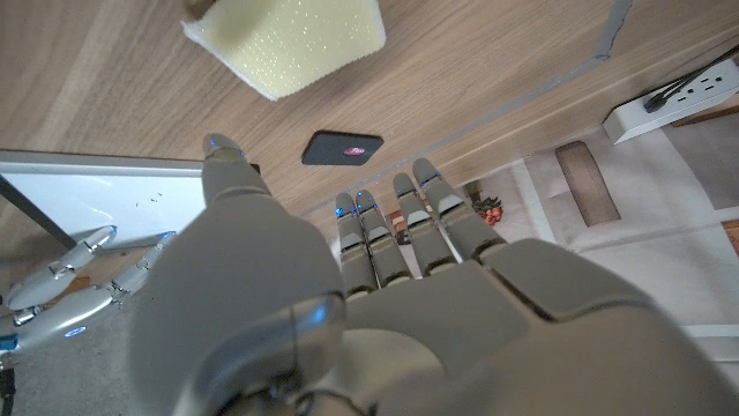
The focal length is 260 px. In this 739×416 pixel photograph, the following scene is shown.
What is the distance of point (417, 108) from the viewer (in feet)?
0.968

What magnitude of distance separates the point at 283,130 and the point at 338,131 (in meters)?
0.062

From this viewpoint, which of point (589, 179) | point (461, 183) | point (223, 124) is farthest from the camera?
point (461, 183)

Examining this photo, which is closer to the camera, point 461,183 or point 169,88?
point 169,88

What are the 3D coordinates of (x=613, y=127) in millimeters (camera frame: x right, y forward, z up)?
(427, 439, 137)

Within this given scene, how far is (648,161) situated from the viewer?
17.28 inches

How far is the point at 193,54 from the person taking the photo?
0.567 ft

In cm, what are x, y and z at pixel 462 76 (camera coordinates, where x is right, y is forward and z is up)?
(10.1, 26.3, 13.0)

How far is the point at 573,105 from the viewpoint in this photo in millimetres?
384

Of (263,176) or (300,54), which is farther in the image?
(263,176)

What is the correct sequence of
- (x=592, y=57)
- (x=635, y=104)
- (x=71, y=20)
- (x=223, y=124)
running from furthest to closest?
(x=635, y=104)
(x=592, y=57)
(x=223, y=124)
(x=71, y=20)

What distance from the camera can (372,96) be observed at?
257mm

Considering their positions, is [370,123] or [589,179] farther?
[589,179]

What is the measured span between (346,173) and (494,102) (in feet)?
0.728

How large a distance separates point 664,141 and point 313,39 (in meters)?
0.600

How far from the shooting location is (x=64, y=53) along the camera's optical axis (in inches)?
6.03

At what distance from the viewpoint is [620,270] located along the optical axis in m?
0.452

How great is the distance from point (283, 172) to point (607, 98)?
1.628ft

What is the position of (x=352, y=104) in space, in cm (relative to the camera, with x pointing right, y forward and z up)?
(-1.1, 26.1, 10.3)

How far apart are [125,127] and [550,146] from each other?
25.94 inches

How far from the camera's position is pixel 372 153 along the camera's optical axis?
0.355 metres

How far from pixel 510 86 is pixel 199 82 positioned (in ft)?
1.042

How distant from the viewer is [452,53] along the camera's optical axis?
0.231 meters
